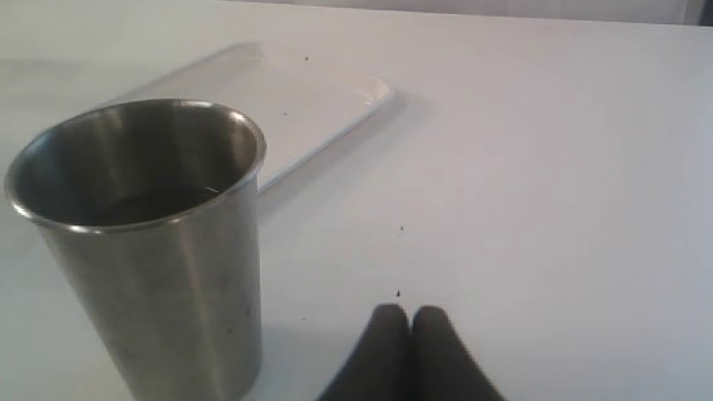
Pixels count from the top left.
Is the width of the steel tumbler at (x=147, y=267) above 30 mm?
yep
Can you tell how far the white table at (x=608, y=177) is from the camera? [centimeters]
45.5 cm
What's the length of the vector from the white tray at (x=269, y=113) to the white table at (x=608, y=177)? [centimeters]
27.8 cm
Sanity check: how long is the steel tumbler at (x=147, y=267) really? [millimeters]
136 mm
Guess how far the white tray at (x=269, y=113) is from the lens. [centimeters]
53.3 cm
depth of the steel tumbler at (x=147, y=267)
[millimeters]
220 mm
